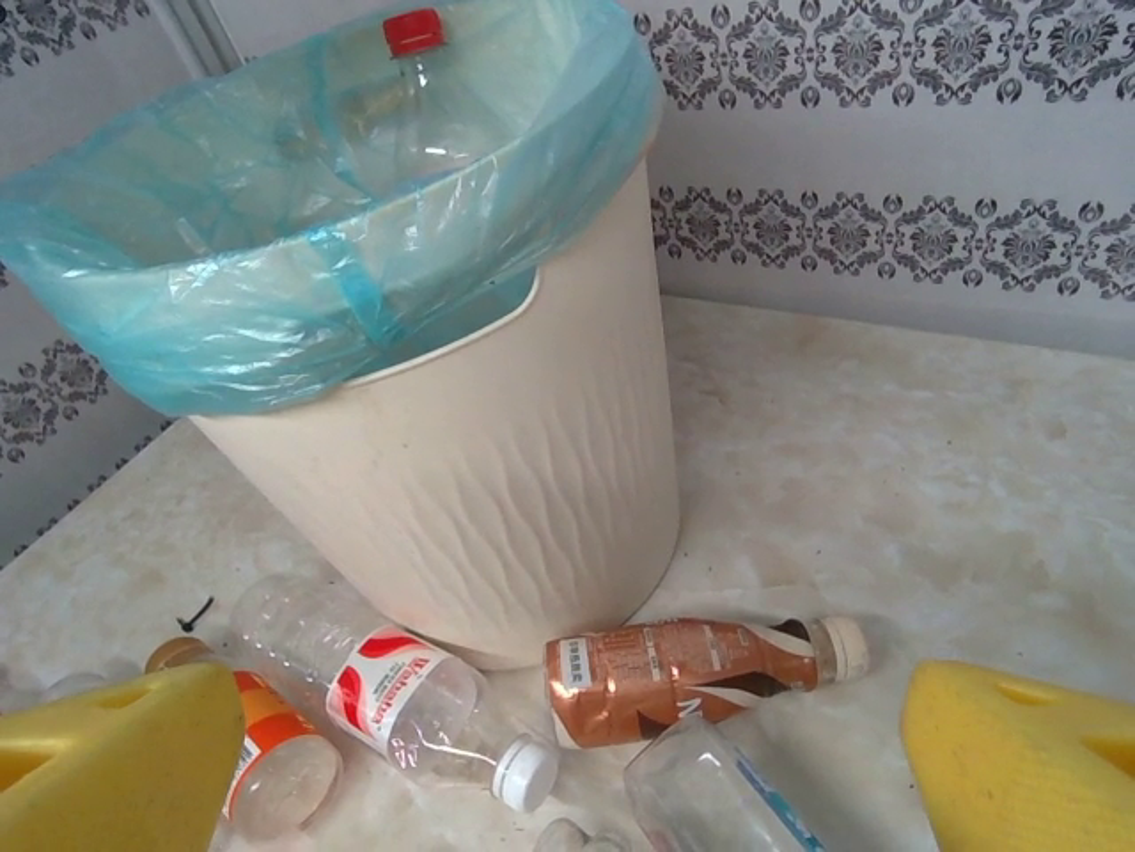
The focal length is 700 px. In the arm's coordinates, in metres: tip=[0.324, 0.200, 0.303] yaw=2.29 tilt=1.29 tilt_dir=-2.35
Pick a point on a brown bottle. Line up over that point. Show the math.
Brown bottle: at (683, 666)
Where the gripper would land: below the image
Offset right in the image ≈ 0.000 m
Offset up in the image ≈ 0.130 m
Image right, in the arm's axes = (cos(yaw), sin(yaw)) = (cos(2.29), sin(2.29)) = (-0.659, 0.752)
Image up, in the arm's axes = (-sin(yaw), cos(yaw)) = (-0.752, -0.659)
Move = offset right · image right + offset up · image up = 0.000 · (-0.659, 0.752) + 0.130 · (-0.752, -0.659) = (-0.098, -0.086) m
Target = tip + move = (0.324, 0.200) + (-0.098, -0.086) = (0.226, 0.114) m
Length of the move = √((-0.098)² + (-0.086)²) = 0.130 m
Lined up to begin with (within 0.02 m)? 0.130 ≥ 0.02, so no
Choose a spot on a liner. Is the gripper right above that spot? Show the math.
Liner: at (268, 302)
Where the gripper would land: below the image
Offset right in the image ≈ -0.095 m
Offset up in the image ≈ 0.139 m
Image right, in the arm's axes = (cos(yaw), sin(yaw)) = (cos(2.29), sin(2.29)) = (-0.659, 0.752)
Image up, in the arm's axes = (-sin(yaw), cos(yaw)) = (-0.752, -0.659)
Move = offset right · image right + offset up · image up = -0.095 · (-0.659, 0.752) + 0.139 · (-0.752, -0.659) = (-0.042, -0.163) m
Target = tip + move = (0.324, 0.200) + (-0.042, -0.163) = (0.282, 0.037) m
Length of the move = √((-0.042)² + (-0.163)²) = 0.168 m
Lined up (within 0.02 m)? 0.168 ≥ 0.02, so no
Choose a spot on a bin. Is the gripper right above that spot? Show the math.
Bin: at (534, 462)
Where the gripper would land: below the image
Offset right in the image ≈ -0.044 m
Offset up in the image ≈ 0.169 m
Image right, in the arm's axes = (cos(yaw), sin(yaw)) = (cos(2.29), sin(2.29)) = (-0.659, 0.752)
Image up, in the arm's axes = (-sin(yaw), cos(yaw)) = (-0.752, -0.659)
Move = offset right · image right + offset up · image up = -0.044 · (-0.659, 0.752) + 0.169 · (-0.752, -0.659) = (-0.098, -0.144) m
Target = tip + move = (0.324, 0.200) + (-0.098, -0.144) = (0.226, 0.056) m
Length of the move = √((-0.098)² + (-0.144)²) = 0.174 m
Lined up (within 0.02 m)? 0.174 ≥ 0.02, so no
